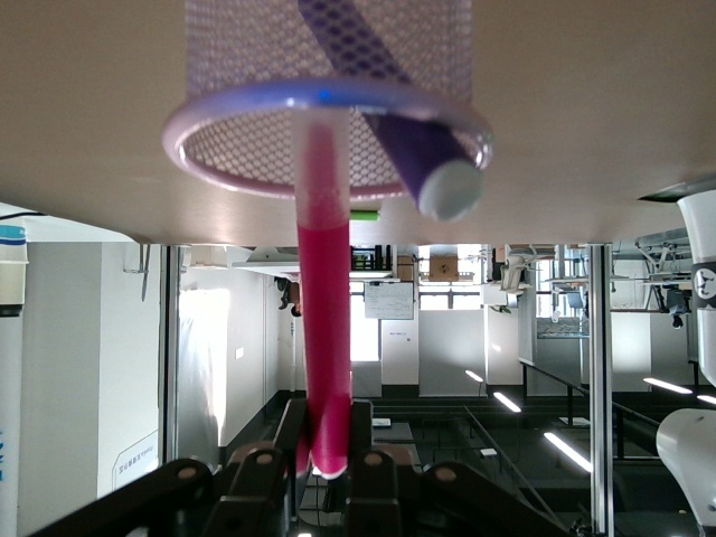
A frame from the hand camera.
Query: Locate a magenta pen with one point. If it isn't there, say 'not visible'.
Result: <324, 324>
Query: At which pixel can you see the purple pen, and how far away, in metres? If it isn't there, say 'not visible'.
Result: <417, 159>, 0.09 m
